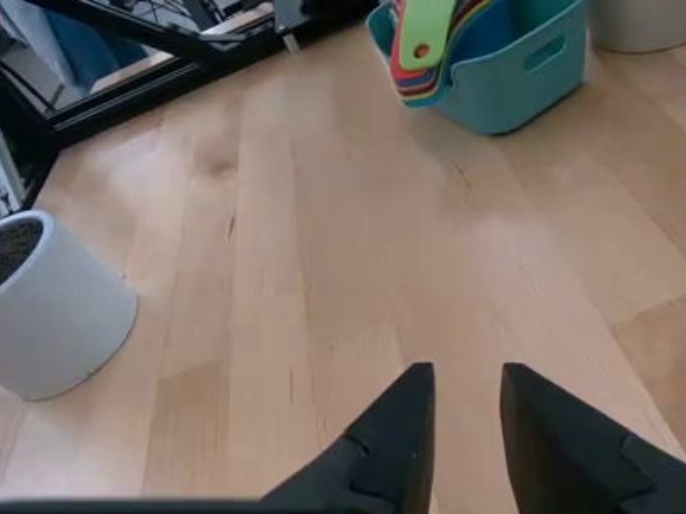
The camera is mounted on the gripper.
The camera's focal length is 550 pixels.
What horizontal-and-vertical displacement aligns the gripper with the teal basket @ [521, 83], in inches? Right by 2.0 in, up by 2.5 in.
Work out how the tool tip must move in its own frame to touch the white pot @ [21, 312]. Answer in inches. Left by 8.9 in, down by 2.0 in, forward by 7.0 in.
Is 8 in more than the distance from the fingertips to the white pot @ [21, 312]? No.
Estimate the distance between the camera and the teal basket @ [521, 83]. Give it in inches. 13.1 in.
